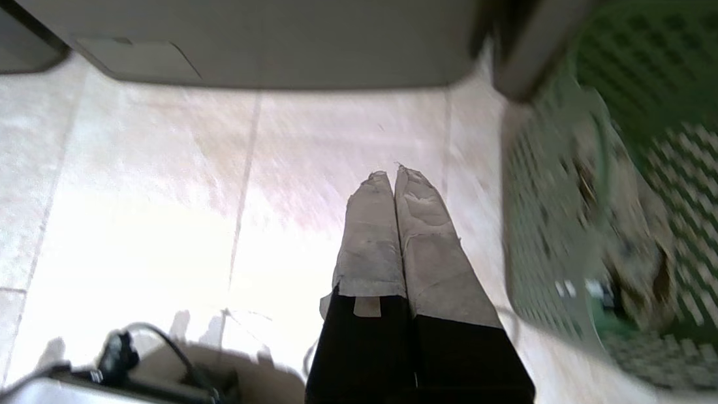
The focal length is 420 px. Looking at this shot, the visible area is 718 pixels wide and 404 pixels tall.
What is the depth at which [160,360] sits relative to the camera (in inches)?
26.59

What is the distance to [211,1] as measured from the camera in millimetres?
534

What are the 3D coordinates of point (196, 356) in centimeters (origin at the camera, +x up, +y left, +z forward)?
(-24.9, 26.4, 67.6)

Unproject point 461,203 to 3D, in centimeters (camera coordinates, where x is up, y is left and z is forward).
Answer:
(-0.2, -17.5, 72.3)

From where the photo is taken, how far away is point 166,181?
0.748 meters

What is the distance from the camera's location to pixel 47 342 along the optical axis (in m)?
0.687

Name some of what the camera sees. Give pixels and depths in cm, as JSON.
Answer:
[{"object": "basket", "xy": [546, 226], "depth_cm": 47.7}]

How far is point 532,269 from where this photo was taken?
528mm

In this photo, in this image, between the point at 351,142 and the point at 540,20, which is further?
the point at 351,142

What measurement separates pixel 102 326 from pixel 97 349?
0.124ft

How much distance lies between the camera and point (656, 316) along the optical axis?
60.8 centimetres

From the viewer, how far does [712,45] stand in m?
0.486

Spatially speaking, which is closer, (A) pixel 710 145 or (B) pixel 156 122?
(A) pixel 710 145

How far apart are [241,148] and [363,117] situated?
9.04 inches

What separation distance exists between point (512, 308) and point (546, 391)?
134mm

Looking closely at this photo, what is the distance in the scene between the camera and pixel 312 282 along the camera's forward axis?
2.284 feet

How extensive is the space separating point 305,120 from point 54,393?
533 mm
